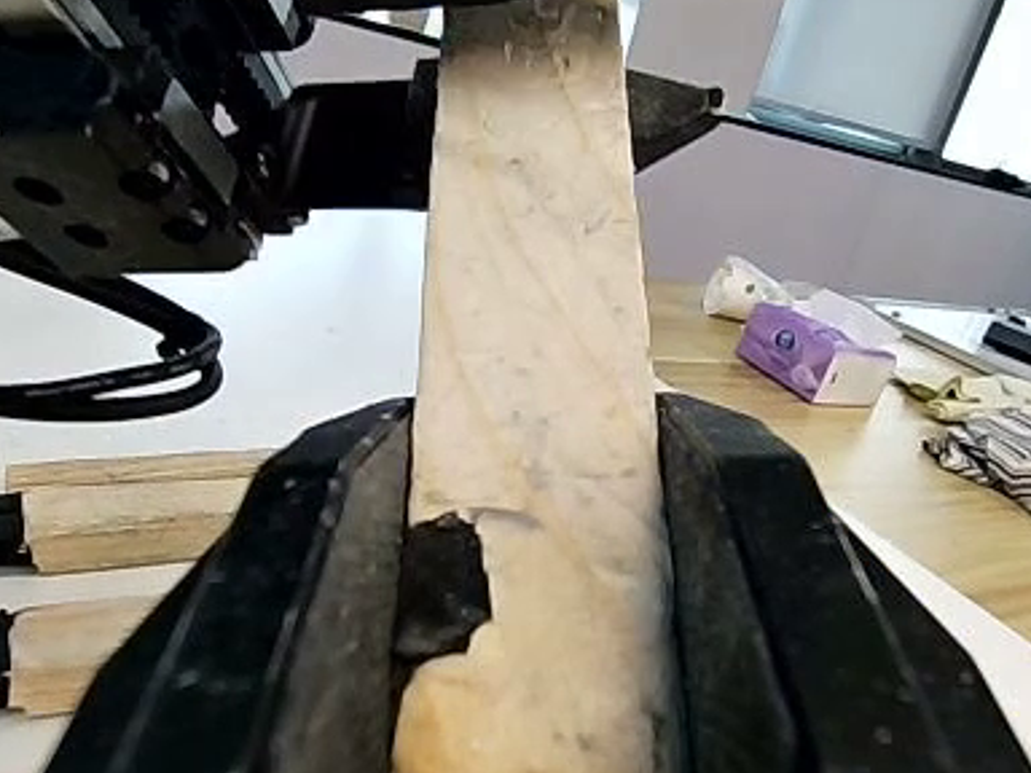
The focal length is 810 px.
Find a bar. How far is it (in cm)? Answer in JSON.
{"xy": [532, 339], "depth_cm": 10.2}
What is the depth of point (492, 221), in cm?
11.2
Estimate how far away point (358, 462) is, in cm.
7.5
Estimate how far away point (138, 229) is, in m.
0.16
